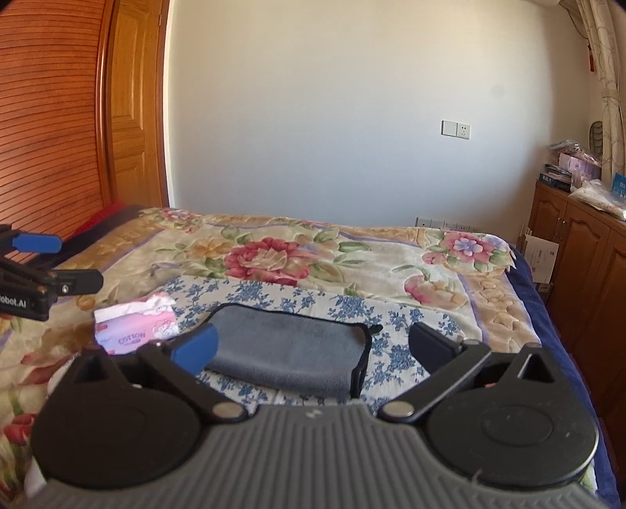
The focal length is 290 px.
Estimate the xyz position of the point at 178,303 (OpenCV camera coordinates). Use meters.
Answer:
(-0.290, 0.099, 0.566)

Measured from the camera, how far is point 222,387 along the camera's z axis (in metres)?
0.38

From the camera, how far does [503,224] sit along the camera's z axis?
1504 mm

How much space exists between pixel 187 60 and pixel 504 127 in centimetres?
207.3

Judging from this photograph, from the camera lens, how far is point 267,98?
154.9cm

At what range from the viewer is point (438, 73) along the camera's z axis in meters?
1.26

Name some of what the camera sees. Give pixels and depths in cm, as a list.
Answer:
- pink tissue pack (135, 329): 40.4 cm
- wooden door (133, 110): 141.2 cm

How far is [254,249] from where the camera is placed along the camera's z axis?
2.856 feet

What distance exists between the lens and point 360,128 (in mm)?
1513

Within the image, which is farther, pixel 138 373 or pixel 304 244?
pixel 304 244

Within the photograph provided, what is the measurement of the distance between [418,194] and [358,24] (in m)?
1.08

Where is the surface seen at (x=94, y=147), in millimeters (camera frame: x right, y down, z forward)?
(-824, -407, 790)

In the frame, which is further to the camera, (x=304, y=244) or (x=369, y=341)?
(x=304, y=244)

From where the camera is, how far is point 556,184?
1.13 m

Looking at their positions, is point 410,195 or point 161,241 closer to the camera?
point 161,241

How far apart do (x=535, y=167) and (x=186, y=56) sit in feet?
7.79

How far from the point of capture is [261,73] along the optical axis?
1.49 metres

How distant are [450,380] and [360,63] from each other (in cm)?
171.3
